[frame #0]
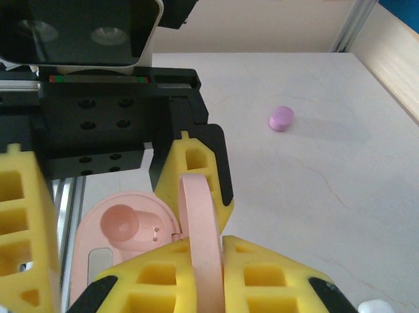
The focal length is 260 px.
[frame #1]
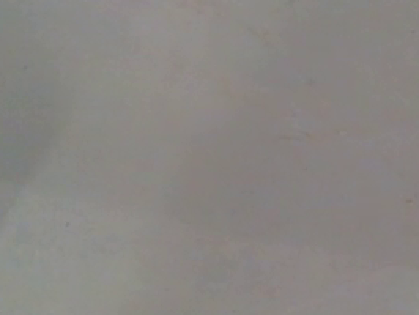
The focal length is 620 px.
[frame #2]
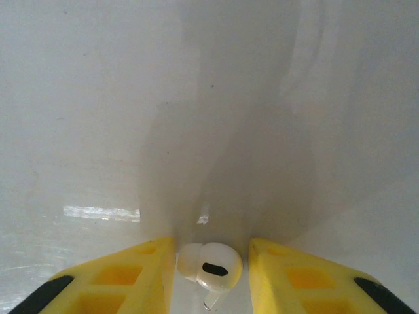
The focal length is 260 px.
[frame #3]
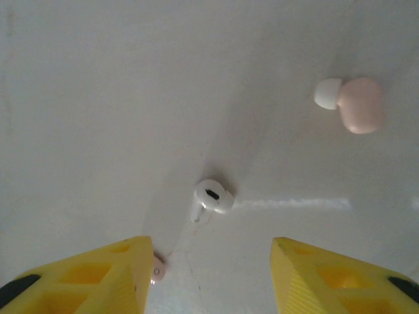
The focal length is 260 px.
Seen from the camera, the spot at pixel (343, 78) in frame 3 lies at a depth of 4.0 in.
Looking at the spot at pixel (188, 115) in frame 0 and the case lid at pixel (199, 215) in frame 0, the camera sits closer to the case lid at pixel (199, 215) in frame 0.
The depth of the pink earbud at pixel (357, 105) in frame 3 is 3.9 in.
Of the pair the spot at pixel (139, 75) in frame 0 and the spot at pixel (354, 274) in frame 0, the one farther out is the spot at pixel (354, 274) in frame 0.
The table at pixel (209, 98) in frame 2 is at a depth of 2.8 in.
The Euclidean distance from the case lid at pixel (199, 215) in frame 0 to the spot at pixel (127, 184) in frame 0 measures 14.4 in.
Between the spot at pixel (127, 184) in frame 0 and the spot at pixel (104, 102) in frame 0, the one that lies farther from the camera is the spot at pixel (127, 184) in frame 0.
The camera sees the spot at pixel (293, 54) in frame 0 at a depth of 28.2 in.
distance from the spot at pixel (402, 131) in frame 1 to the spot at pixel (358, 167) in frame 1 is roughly 1.1 in
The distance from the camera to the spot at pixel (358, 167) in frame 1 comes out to 10.1 in.
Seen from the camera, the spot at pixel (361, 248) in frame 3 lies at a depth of 5.1 in.
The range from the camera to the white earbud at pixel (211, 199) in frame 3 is 5.4 in.
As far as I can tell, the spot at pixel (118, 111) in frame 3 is 5.9 in from the camera.
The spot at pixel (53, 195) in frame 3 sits 8.1 in from the camera.
